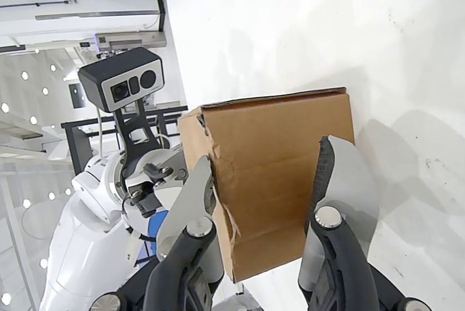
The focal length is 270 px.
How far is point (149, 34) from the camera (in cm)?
393.1
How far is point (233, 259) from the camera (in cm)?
12.8
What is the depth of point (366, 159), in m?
0.142
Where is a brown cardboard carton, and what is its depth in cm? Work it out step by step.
Position in the image: (261, 144)
Endpoints: (260, 97), (295, 259)
Size in pixels = √((295 - 260)² + (259 - 97)²) = 166 px
True size ≈ 8.2 cm
Distance from the camera = focal length × true size / size in pixels = 270 × 8.2 / 166 = 13.3 cm
